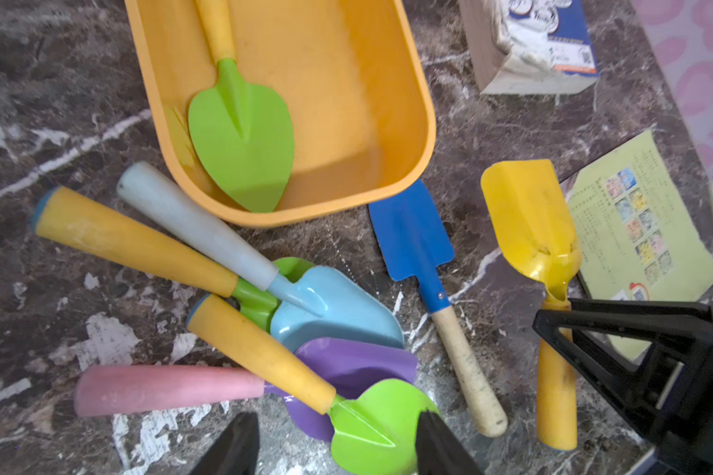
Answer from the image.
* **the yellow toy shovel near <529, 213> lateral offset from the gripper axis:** 5.4 in to the right
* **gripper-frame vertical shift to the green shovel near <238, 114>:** 2.8 in up
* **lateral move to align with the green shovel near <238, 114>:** 2.8 in to the left
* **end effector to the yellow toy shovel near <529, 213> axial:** 5.7 in
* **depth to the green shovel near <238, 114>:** 8.9 in
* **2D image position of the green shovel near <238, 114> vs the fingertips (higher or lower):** higher
